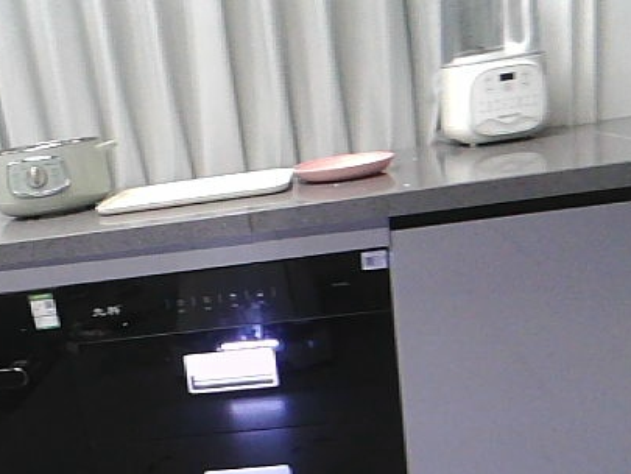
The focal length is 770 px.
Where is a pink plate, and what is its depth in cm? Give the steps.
Position in the image: (352, 162)
Opposite edges: (297, 175), (390, 159)
Apparent size = sqrt((390 - 297)^2 + (175 - 159)^2) = 94 px
Actual size: about 17.6 cm
Distance = focal length * actual size / apparent size = 770 * 17.6 / 94 = 144.2 cm
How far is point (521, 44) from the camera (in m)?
1.578
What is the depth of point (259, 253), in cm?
131.0
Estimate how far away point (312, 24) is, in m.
1.747
